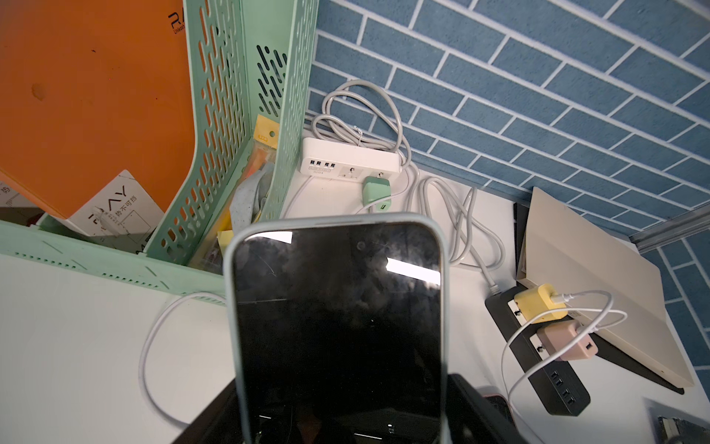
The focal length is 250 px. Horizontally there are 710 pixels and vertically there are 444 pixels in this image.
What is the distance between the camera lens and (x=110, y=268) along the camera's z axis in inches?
9.46

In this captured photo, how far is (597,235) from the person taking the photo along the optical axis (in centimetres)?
51.1

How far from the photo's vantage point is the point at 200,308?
0.28 meters

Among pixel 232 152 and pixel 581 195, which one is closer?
pixel 232 152

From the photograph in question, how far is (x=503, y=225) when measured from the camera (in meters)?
0.48

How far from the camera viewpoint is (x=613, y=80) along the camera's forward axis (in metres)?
0.35

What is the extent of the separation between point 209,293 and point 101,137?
15.5cm

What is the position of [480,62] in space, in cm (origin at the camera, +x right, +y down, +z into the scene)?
(19.5, -24.0, 36.2)

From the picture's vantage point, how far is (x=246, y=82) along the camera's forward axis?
33.5 cm

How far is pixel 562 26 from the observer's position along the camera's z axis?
31.6 centimetres

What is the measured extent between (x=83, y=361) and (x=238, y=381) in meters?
0.28

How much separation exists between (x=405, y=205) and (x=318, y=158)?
0.17m

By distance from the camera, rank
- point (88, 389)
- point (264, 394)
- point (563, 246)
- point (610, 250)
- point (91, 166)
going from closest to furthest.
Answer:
point (264, 394)
point (91, 166)
point (88, 389)
point (563, 246)
point (610, 250)

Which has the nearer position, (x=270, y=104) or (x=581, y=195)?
(x=270, y=104)

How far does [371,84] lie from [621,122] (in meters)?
0.40

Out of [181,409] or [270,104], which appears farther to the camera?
[270,104]

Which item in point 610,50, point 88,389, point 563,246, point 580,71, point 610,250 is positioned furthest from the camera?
point 610,250

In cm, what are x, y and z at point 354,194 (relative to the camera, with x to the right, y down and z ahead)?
(1.2, -6.7, 41.5)

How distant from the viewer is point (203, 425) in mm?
63

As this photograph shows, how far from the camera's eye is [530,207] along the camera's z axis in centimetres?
49.8

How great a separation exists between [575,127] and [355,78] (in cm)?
37.4

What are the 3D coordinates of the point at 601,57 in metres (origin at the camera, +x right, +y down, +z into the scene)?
(0.342, -0.227, 0.334)

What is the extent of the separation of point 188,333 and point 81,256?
0.12 meters
